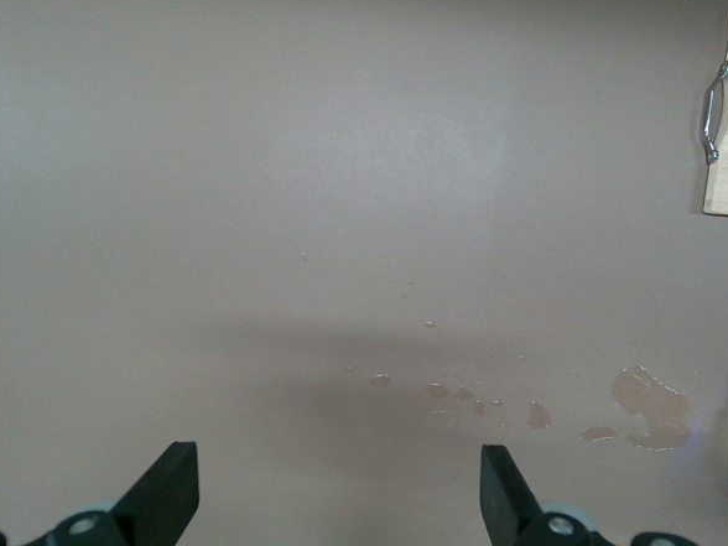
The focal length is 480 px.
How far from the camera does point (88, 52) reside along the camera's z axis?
1.957ft

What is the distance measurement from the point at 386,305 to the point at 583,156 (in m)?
0.301

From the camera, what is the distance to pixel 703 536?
2.003ft

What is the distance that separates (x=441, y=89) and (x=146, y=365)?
0.514 metres

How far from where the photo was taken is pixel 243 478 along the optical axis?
2.094 feet

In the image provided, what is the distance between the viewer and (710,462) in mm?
602

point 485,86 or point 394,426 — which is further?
point 394,426

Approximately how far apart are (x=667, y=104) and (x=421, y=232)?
1.085ft

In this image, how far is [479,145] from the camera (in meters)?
0.581

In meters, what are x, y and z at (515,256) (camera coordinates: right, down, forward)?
(0.188, -0.020, 0.592)

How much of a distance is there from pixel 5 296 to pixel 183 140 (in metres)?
0.317

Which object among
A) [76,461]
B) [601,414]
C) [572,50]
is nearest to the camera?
[572,50]

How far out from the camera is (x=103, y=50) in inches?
23.43

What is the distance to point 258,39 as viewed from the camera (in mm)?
583

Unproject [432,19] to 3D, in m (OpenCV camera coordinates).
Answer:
(0.082, -0.304, 0.570)

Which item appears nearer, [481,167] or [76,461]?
[481,167]

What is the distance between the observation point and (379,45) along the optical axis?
0.576 meters
